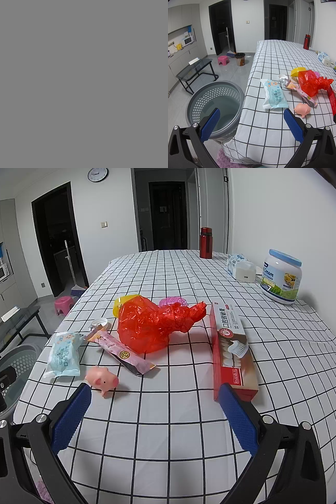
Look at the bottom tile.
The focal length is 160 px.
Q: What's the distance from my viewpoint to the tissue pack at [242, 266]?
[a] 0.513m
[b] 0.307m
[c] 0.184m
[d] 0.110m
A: a
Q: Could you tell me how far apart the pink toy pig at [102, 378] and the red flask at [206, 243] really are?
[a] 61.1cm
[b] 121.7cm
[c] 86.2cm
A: c
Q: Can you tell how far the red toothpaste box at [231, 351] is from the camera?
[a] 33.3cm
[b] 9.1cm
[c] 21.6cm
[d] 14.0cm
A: c
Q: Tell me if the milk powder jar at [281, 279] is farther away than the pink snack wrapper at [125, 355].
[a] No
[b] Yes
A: b
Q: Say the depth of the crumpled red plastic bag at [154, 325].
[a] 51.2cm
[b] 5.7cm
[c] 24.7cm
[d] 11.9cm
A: c
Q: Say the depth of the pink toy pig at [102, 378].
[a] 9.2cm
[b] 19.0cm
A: b
